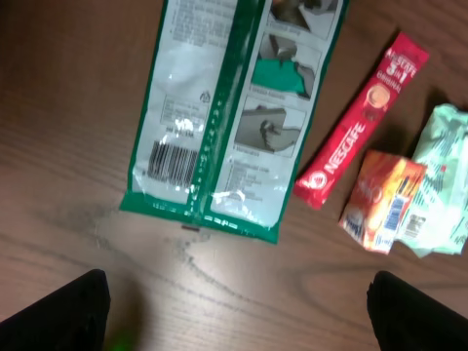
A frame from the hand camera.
Where would you grab the small orange packet located at 391,176, its right or left side, to pull it in toward the middle of the image?
1. left
2. right
1
Is it wrong to say the small orange packet located at 391,176 isn't to the left of the green packet located at 244,50?
1. no
2. yes
1
In image coordinates where y increases downward, which object has the smaller y value: the green packet located at 244,50 or the small orange packet located at 391,176?
1. the small orange packet
2. the green packet
2
